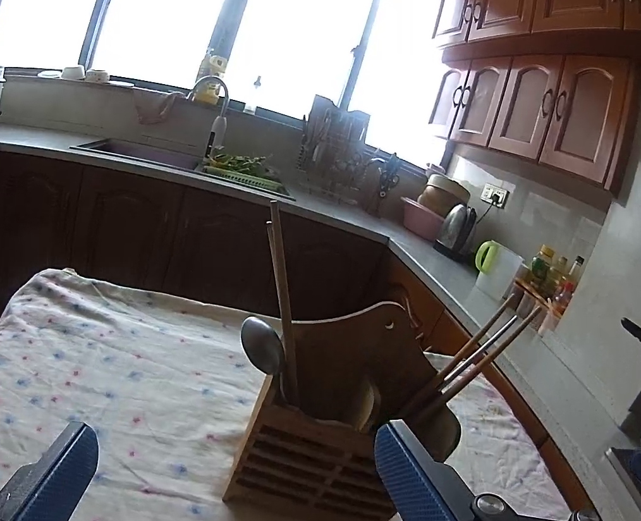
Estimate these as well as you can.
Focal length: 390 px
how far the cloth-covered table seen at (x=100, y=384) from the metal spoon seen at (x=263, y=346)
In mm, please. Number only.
225

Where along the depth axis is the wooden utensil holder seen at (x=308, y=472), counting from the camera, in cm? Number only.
25.6

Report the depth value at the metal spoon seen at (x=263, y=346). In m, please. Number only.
0.214

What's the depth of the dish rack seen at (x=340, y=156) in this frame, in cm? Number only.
162.1

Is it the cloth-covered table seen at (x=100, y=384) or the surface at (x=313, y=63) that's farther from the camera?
surface at (x=313, y=63)

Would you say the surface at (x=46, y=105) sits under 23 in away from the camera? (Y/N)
N

